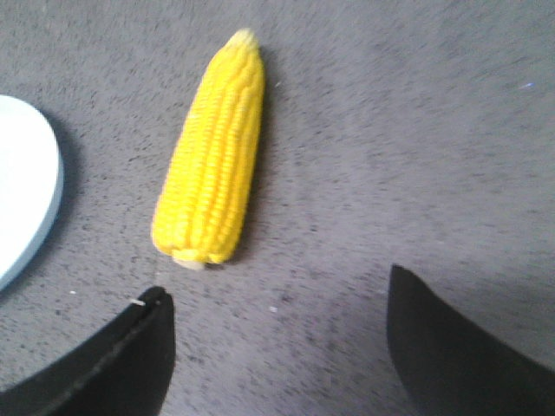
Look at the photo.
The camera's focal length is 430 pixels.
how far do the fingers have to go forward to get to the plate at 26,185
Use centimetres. Approx. 20.2 cm.
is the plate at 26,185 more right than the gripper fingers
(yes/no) No.
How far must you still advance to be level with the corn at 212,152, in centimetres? Approx. 15.1 cm.
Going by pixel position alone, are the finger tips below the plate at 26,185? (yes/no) Yes.
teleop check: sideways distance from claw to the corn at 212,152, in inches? Left: 1.6 in.
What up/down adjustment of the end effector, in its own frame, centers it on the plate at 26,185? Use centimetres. Down: 3.3 cm.
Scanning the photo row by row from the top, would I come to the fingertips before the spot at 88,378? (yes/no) Yes.
